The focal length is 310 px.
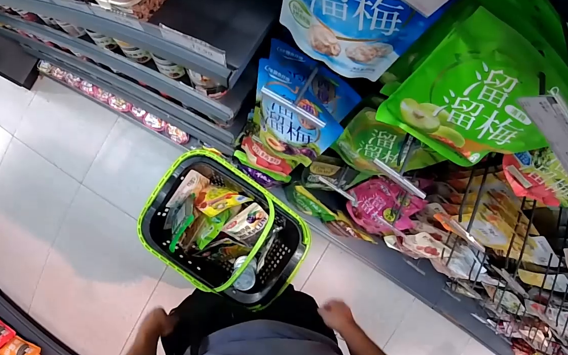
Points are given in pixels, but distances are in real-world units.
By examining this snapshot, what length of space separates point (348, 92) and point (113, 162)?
1206 millimetres

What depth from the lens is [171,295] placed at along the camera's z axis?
126.7 centimetres

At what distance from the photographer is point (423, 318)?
1397mm

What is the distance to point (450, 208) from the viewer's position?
75.6 cm

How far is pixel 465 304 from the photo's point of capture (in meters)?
1.23

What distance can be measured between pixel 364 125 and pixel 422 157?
0.13 meters

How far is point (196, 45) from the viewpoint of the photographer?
0.38 meters

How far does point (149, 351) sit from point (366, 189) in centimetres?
69.6

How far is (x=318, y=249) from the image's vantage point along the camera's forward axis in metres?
1.41

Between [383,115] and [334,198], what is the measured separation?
2.870ft

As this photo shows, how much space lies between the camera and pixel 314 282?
1422 mm

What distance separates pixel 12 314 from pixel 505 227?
2044 mm

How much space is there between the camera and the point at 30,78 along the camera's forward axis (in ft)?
3.99

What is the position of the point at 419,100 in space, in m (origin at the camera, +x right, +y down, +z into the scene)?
(0.163, -0.096, 0.341)

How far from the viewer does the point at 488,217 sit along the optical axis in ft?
1.83

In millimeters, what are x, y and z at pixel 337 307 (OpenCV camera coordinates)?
(133, 300, 679)

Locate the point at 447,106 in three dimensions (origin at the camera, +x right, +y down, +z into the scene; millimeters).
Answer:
(186, -86, 313)
